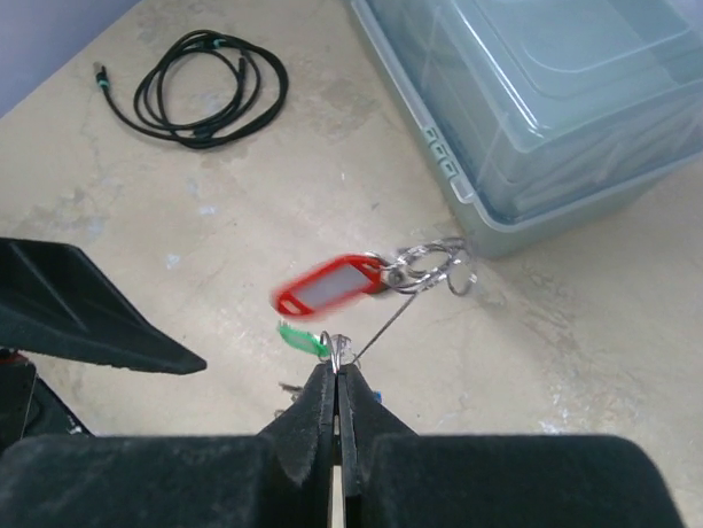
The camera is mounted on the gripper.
Query: Let me know the depth of the surface at [445, 126]. (Unit: mm)
Result: Approximately 443 mm.
Query: Tell me if the surface at [182, 155] is beyond 1000 mm from the camera. (yes/no)
Result: No.
Query: Checking: how far is the surface at [569, 126] from my camera right now in mm?
Result: Maybe 336 mm.
Query: Where along the depth axis is the surface at [345, 88], counting from the camera in mm?
Result: Around 622 mm.
Query: Looking at this photo, is the surface at [578, 76] farther from the camera than the surface at [435, 455]? (yes/no)
Result: Yes.
Query: camera to the surface at [641, 111] distance pls
(Unit: mm)
Result: 347 mm.
